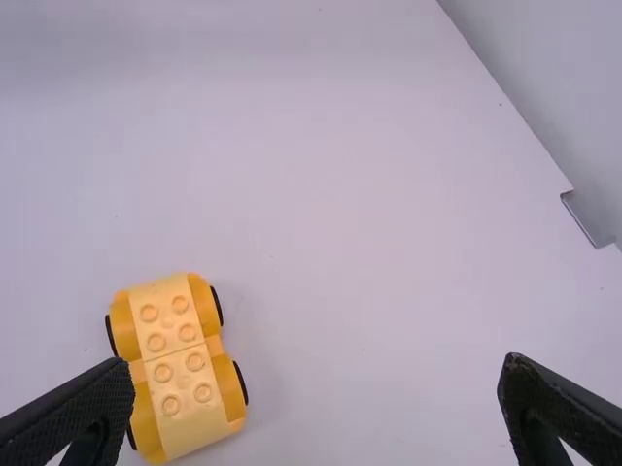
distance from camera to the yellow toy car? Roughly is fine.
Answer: 187 millimetres
